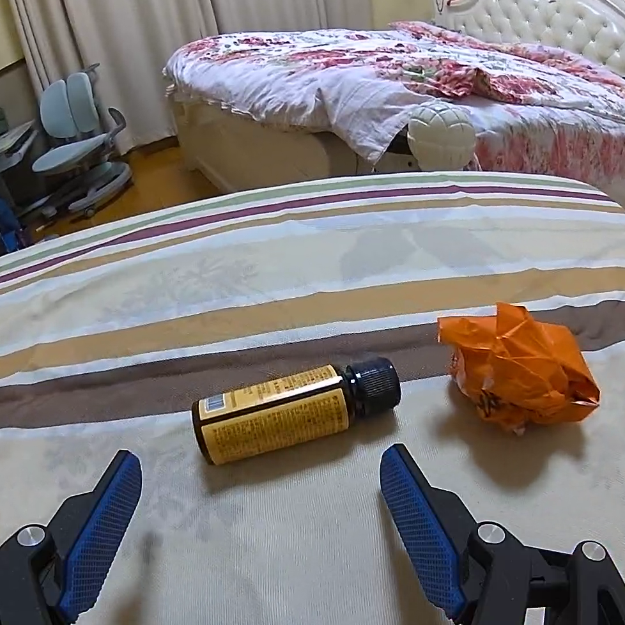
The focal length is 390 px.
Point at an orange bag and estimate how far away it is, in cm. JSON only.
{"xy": [526, 371], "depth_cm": 9.9}
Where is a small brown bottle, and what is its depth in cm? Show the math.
Location: (241, 423)
Endpoints: (195, 436), (398, 381)
Span in pixels = √((398 − 195)² + (436 − 381)²) = 210 px
Actual span ≈ 7.1 cm
Distance = focal length × actual span ÷ span in pixels = 390 × 7.1 ÷ 210 = 13.2 cm
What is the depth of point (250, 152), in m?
1.068
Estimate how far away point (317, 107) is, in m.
0.519
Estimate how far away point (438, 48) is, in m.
0.885
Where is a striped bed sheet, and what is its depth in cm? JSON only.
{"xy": [262, 613], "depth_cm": 10.1}
